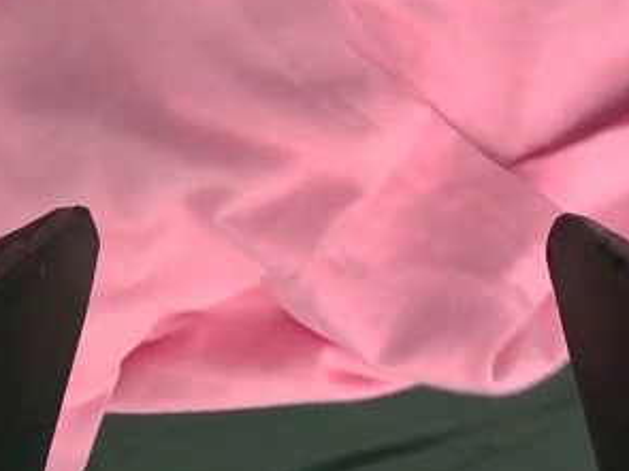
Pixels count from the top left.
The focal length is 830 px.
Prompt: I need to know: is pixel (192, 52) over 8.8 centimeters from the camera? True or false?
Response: True.

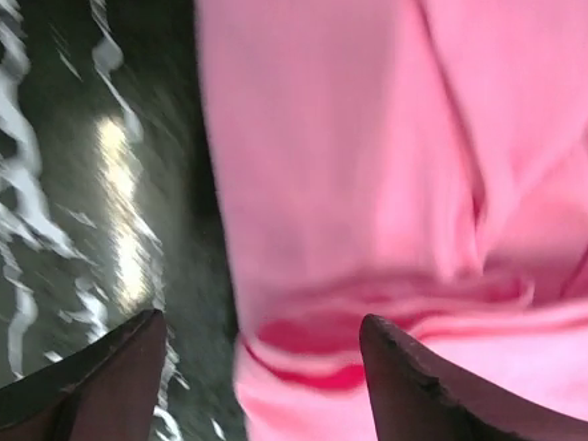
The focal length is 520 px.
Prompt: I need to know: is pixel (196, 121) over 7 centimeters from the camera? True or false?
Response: True.

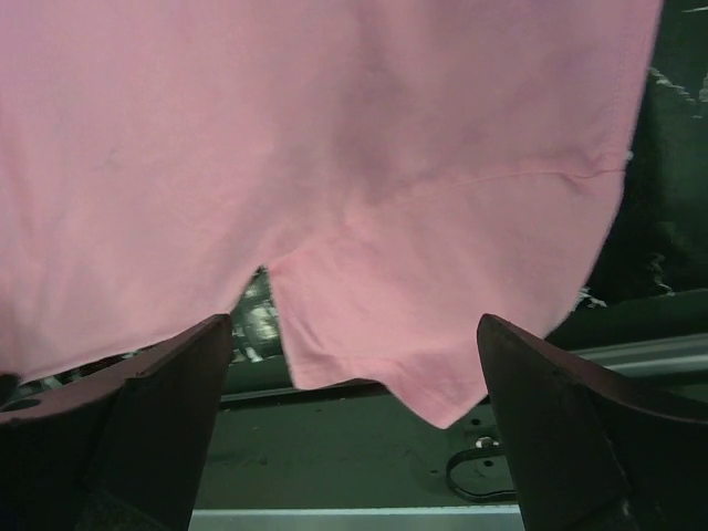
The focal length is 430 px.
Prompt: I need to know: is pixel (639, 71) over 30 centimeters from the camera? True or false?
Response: False.

